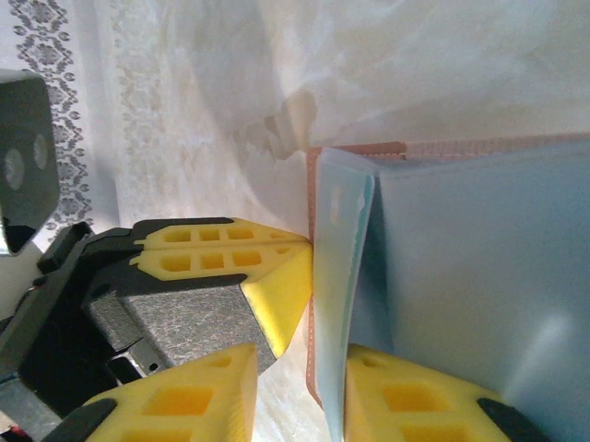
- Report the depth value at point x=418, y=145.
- about 10.2 cm
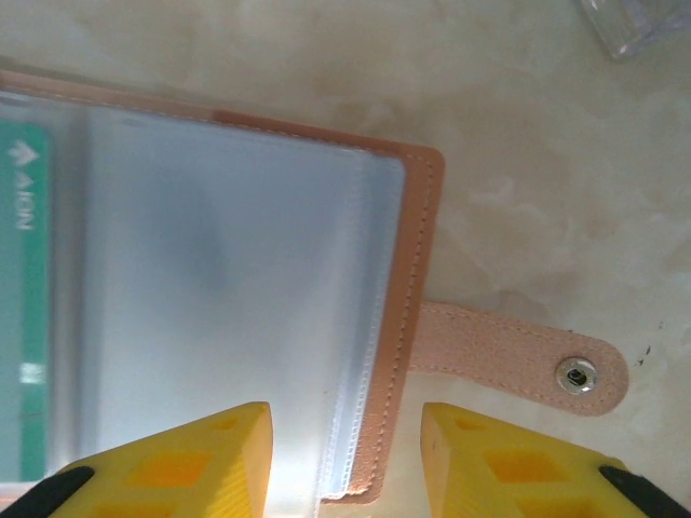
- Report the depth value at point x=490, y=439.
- about 7.2 cm
